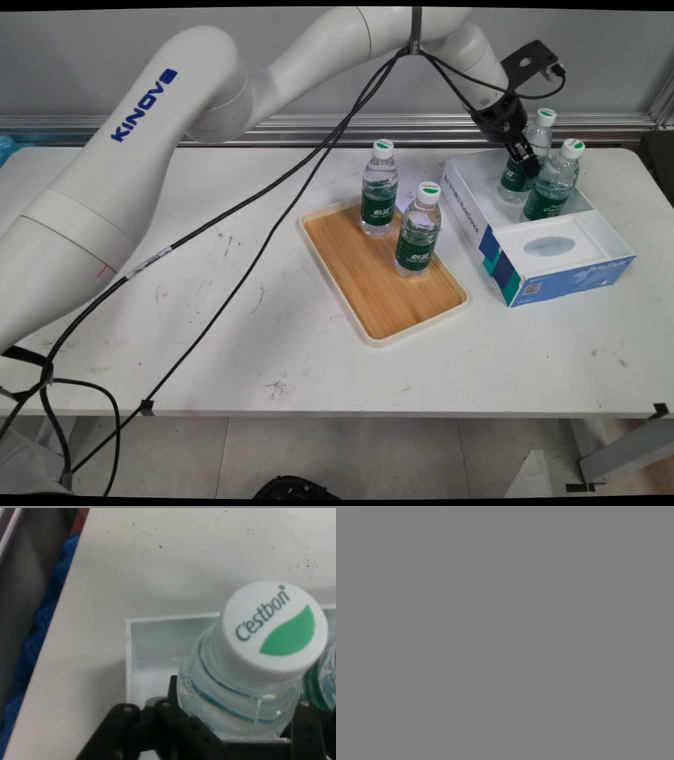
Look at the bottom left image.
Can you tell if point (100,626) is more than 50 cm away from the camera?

no

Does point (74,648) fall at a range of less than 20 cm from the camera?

no

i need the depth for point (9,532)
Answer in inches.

Approximately 17.8 in.

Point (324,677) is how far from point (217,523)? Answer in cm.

They're about 24.2 cm apart.

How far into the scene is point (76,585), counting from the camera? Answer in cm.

Approximately 33.5 cm.

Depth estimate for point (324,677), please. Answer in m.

Somewhere near 0.187 m.

